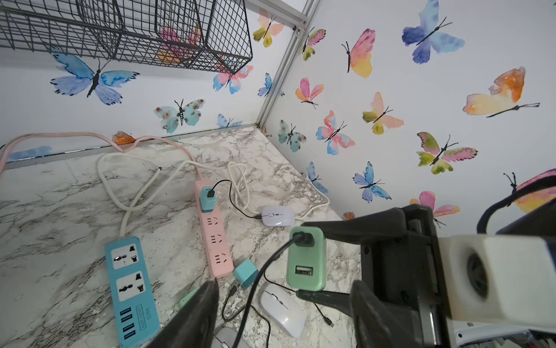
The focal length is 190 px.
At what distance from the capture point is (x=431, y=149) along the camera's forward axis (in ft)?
1.892

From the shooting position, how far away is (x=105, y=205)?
395 millimetres

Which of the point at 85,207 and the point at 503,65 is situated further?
the point at 503,65

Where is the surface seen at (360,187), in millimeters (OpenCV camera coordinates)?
(301, 36, 739)

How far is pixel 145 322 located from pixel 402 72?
31.31 inches

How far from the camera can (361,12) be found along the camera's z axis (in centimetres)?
58.6

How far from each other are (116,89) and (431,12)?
780 millimetres

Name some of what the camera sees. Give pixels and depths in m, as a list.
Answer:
- blue power strip [130,289]: 0.312 m
- teal charger [206,202]: 0.434 m
- white mouse [277,216]: 0.562 m

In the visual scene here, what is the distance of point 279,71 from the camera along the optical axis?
77.1 centimetres

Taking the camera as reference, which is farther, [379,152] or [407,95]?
[379,152]

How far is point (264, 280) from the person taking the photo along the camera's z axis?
454mm

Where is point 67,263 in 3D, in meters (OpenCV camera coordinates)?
(-0.350, 0.131, 0.318)

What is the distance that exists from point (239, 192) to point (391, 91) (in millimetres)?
543

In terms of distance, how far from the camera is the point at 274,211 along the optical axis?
0.567m

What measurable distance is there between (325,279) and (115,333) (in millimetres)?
363

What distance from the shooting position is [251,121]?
0.882 meters

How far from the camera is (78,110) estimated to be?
0.402 metres

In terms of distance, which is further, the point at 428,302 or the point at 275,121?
the point at 275,121
